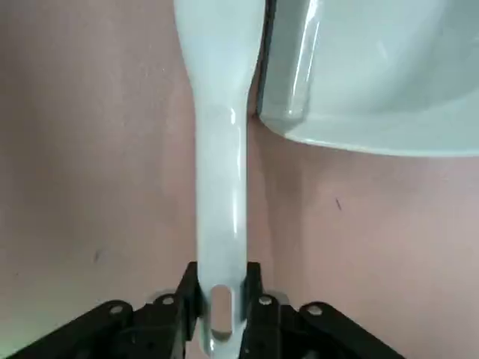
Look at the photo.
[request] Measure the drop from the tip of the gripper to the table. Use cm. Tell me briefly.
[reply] The tool tip's height over the table is 6.1 cm.
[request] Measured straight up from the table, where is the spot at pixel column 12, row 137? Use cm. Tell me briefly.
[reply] Measured up from the table, the spot at pixel column 12, row 137 is at 0.0 cm.
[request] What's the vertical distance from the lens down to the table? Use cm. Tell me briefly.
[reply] The lens's height over the table is 18.4 cm.
